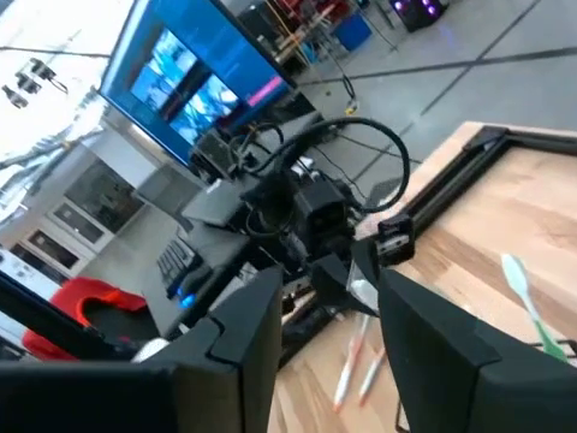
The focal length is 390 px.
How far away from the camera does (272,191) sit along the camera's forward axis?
450mm

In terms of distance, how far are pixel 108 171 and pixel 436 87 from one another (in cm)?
383.0

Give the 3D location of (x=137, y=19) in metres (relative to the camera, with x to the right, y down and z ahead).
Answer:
(-0.391, -0.510, 1.012)

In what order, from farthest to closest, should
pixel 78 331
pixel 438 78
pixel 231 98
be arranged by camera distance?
pixel 438 78
pixel 231 98
pixel 78 331

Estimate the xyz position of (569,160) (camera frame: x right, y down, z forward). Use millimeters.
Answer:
(404, -80, 551)

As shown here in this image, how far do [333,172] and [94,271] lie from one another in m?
3.194

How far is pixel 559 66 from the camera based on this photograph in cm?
224.2

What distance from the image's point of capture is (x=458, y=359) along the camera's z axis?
0.206 feet

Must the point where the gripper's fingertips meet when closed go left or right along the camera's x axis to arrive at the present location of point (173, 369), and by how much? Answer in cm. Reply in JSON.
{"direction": "left", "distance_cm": 2.2}

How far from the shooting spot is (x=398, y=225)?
427 millimetres

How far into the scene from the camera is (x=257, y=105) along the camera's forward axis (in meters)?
1.058

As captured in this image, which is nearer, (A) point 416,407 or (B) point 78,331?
(A) point 416,407

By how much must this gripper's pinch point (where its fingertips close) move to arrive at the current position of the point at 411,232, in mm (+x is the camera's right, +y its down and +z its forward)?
(126, -1, 326)

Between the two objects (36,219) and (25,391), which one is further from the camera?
(36,219)

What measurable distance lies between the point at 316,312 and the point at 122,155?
4.701 metres

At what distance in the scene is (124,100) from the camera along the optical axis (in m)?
1.324

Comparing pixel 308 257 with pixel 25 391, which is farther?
pixel 308 257

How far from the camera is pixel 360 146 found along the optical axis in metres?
3.436

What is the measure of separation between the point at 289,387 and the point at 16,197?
481.7 cm

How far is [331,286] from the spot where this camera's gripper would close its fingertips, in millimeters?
287

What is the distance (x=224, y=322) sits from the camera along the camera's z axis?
0.239 ft

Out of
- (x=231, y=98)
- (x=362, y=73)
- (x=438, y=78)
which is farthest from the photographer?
(x=362, y=73)

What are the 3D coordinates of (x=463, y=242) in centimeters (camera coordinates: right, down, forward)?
(26.7, 3.9, 59.0)

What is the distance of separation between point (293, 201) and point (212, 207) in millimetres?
873

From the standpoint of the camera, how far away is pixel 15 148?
422.8cm

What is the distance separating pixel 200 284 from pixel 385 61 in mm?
4345

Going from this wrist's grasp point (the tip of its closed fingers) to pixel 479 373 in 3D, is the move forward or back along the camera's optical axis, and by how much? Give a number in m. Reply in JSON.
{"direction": "back", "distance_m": 0.052}
